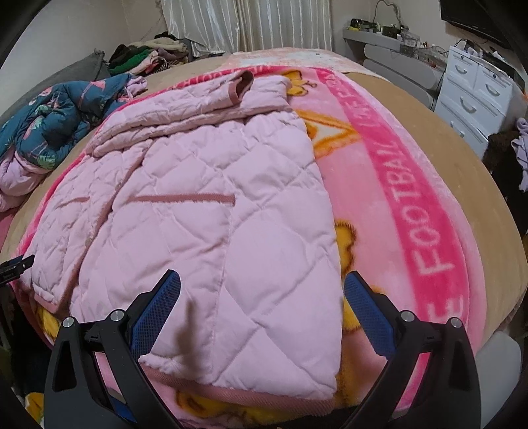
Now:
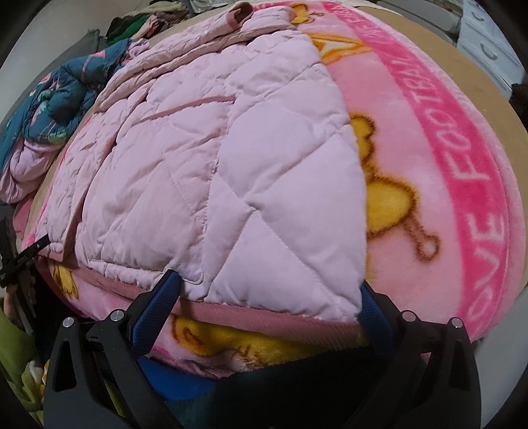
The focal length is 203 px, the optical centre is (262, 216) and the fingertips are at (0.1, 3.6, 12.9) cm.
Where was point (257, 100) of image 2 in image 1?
[256, 207]
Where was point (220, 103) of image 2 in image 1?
[221, 205]
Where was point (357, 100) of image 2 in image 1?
[342, 205]
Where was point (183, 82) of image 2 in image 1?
[182, 160]
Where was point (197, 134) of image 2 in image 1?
[202, 240]
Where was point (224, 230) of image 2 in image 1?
[234, 339]
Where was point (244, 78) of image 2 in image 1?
[244, 178]
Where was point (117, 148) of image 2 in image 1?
[116, 221]
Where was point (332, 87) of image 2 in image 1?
[323, 197]
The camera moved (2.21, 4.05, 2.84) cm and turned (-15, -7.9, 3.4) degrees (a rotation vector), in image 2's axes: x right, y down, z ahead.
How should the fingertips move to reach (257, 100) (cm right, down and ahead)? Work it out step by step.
Same point in image 1: (256, 207)
Lens distortion: too large to triangulate
Depth ≈ 14.8 cm
Right of the camera ≈ -0.4 cm
Down from the camera ≈ -9.7 cm
From the fingertips = (right, down, depth) - fingertips = (-0.4, -9.7, 14.8) - (0.1, 3.6, 12.9) = (-0.5, -13.3, 1.9) cm
Between the fingers? no
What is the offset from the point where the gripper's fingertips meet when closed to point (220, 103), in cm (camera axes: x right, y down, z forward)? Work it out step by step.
Same point in image 1: (221, 205)
Lens distortion: too large to triangulate
Depth ≈ 15.5 cm
Right of the camera ≈ -3.7 cm
Down from the camera ≈ -9.9 cm
From the fingertips = (right, down, depth) - fingertips = (-3.7, -9.9, 15.5) - (0.1, 3.6, 12.9) = (-3.8, -13.5, 2.6) cm
Between the fingers? no
